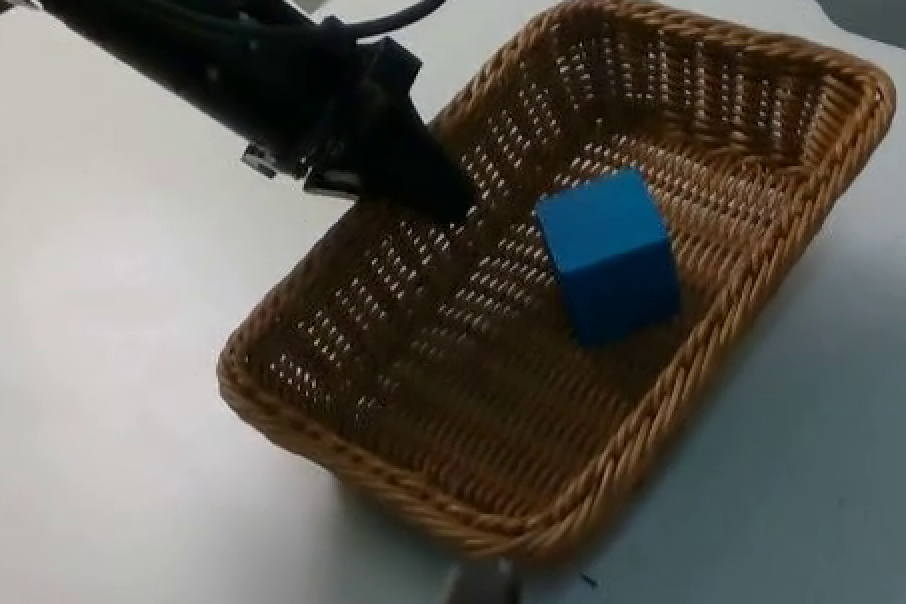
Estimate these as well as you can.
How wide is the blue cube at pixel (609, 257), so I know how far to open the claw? 0.053 meters
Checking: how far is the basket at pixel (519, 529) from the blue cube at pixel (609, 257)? 0.151 meters
